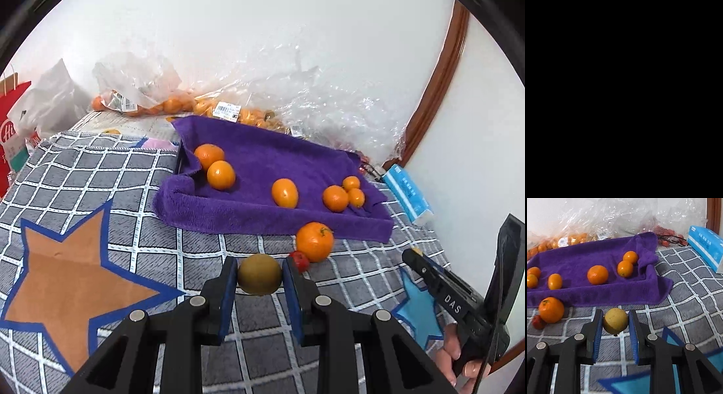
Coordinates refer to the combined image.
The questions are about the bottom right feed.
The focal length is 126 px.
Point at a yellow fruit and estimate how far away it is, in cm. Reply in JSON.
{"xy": [615, 320], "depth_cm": 10.6}
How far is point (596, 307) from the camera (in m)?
0.204
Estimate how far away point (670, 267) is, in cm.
24.8
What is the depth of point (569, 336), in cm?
16.2
